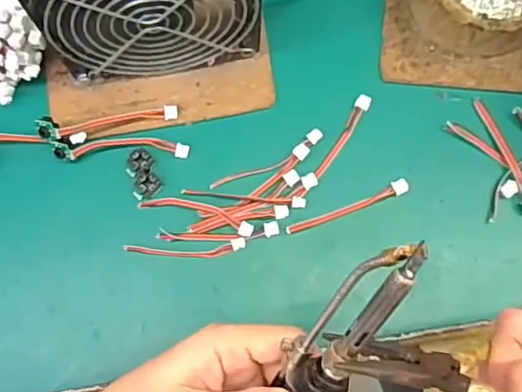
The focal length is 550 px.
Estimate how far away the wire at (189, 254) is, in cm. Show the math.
Edges: (126, 251), (246, 242)
Physical size ≈ 7.5 cm
Apparent size = sqrt((246 - 126)^2 + (251 - 242)^2) = 120 px
Distance from the camera = focal length * physical size / apparent size = 550 * 7.5 / 120 = 34.4 cm
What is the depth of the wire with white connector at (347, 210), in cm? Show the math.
Edges: (288, 234), (408, 183)
Physical size ≈ 7.9 cm
Apparent size = sqrt((408 - 288)^2 + (234 - 183)^2) = 130 px
Distance from the camera = focal length * physical size / apparent size = 550 * 7.9 / 130 = 33.4 cm
